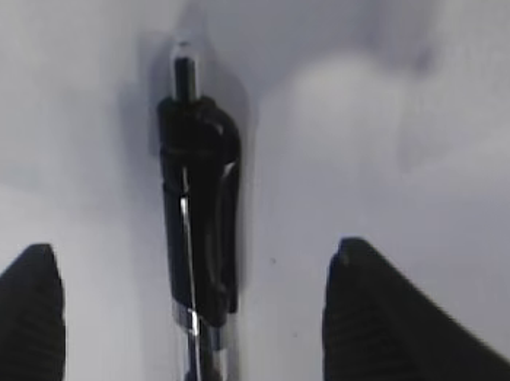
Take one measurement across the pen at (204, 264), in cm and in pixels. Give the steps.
Physical size ≈ 1.5 cm
Opposite edges: (168, 267), (237, 263)
Size in pixels = √((237 − 168)² + (267 − 263)²) = 69 px
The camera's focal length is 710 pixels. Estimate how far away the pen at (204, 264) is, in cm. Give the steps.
Distance from the camera = focal length × physical size ÷ size in pixels = 710 × 1.5 ÷ 69 = 15.4 cm
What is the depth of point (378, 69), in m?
0.138
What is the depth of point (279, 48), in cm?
13.8
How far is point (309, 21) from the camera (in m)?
0.135
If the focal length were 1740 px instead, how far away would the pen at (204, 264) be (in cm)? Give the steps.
Distance from the camera = focal length × physical size ÷ size in pixels = 1740 × 1.5 ÷ 69 = 37.8 cm
